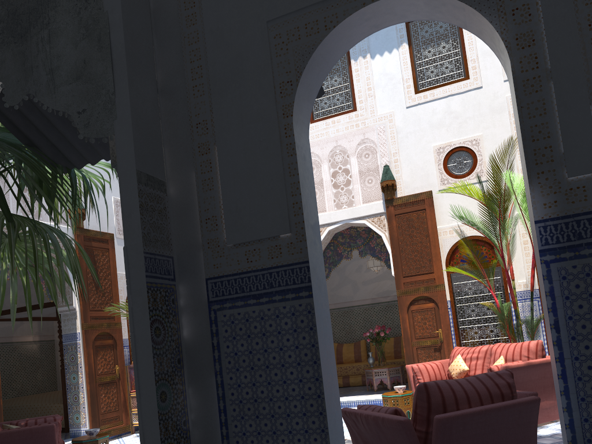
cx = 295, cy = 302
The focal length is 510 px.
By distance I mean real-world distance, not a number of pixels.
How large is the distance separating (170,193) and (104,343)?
180 inches

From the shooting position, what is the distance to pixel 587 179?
144 centimetres

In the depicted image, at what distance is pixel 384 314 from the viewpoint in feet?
28.3

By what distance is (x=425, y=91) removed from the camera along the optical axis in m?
6.19

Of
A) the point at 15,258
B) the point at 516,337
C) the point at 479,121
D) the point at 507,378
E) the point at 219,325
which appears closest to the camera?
the point at 219,325

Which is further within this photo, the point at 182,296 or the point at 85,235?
the point at 85,235

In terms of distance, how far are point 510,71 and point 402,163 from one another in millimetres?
5011

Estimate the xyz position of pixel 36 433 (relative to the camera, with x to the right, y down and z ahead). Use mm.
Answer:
(-1744, 885, 3399)

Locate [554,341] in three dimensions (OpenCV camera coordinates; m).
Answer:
(0.74, 0.11, 1.46)

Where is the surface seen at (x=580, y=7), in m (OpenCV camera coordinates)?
(0.82, -0.85, 1.46)

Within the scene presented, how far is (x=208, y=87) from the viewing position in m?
1.93

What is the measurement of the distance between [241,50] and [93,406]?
495cm

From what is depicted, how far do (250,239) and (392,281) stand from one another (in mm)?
7001

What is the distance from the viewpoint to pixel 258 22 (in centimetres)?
184

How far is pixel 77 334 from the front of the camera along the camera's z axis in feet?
19.2

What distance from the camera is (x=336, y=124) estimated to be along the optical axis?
661 centimetres

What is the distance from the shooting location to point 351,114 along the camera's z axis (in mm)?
6534

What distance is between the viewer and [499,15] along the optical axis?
1.54m

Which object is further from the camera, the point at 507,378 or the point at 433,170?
the point at 433,170

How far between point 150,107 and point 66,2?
441mm

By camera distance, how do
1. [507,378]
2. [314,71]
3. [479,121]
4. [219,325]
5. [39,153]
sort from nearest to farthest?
[314,71]
[219,325]
[507,378]
[39,153]
[479,121]

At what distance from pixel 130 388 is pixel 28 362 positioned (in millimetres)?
3064

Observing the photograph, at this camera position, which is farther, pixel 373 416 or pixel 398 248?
pixel 398 248
